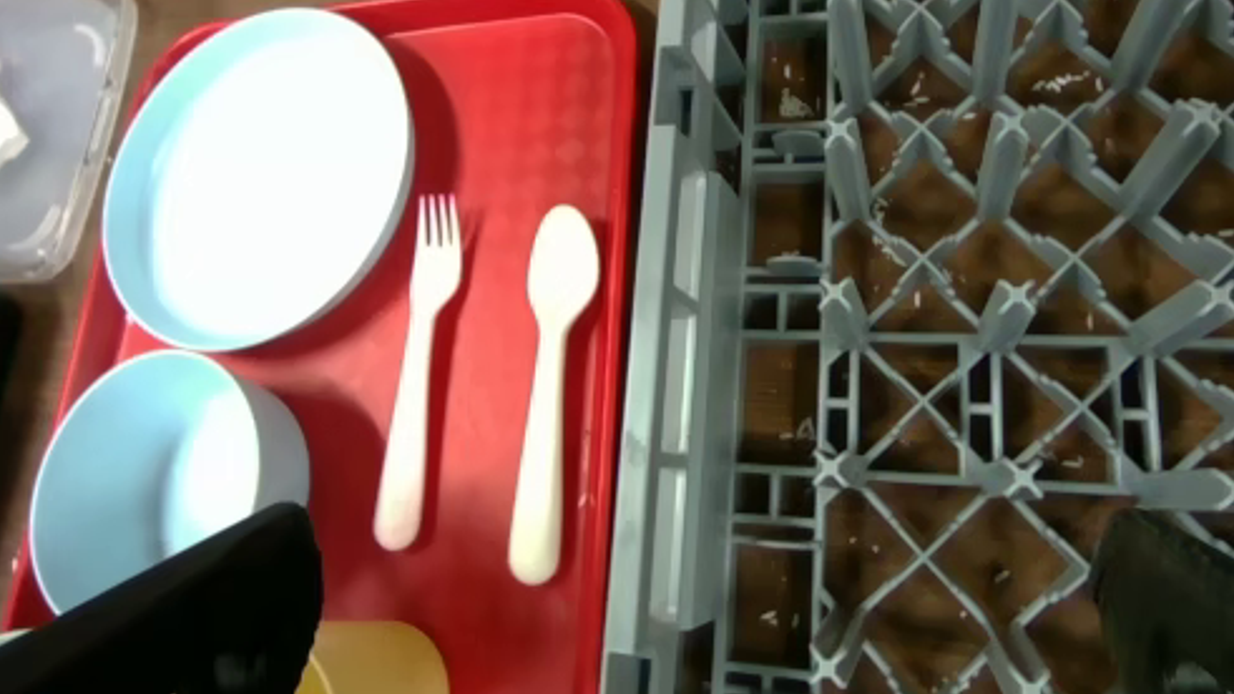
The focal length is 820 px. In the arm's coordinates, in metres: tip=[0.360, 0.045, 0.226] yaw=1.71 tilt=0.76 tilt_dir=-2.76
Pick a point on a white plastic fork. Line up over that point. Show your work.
White plastic fork: pixel (433, 282)
Going straight down, the gripper lands at: (843, 515)
Offset right in the image ≈ -0.185 m
Offset up in the image ≈ 0.101 m
Image right, in the arm's axes = (cos(yaw), sin(yaw)) = (cos(1.71), sin(1.71)) = (-0.139, 0.990)
Image up, in the arm's axes = (-sin(yaw), cos(yaw)) = (-0.990, -0.139)
Move = offset right × image right + offset up × image up = -0.185 × (-0.139, 0.990) + 0.101 × (-0.990, -0.139) = (-0.074, -0.197) m
New position = tip + move = (0.360, 0.045) + (-0.074, -0.197) = (0.286, -0.152) m
Length of the move = √((-0.074)² + (-0.197)²) = 0.210 m
Lined up to begin with (within 0.02 m)? 0.210 ≥ 0.02, so no
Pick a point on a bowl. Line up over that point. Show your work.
Bowl: pixel (177, 453)
Going straight down, the gripper lands at: (843, 515)
Offset right in the image ≈ -0.310 m
Offset up in the image ≈ 0.023 m
Image right, in the arm's axes = (cos(yaw), sin(yaw)) = (cos(1.71), sin(1.71)) = (-0.139, 0.990)
Image up, in the arm's axes = (-sin(yaw), cos(yaw)) = (-0.990, -0.139)
Move = offset right × image right + offset up × image up = -0.310 × (-0.139, 0.990) + 0.023 × (-0.990, -0.139) = (0.020, -0.310) m
New position = tip + move = (0.360, 0.045) + (0.020, -0.310) = (0.380, -0.265) m
Length of the move = √(0.020² + (-0.310)²) = 0.311 m
Lined up to begin with (within 0.02 m)? 0.311 ≥ 0.02, so no
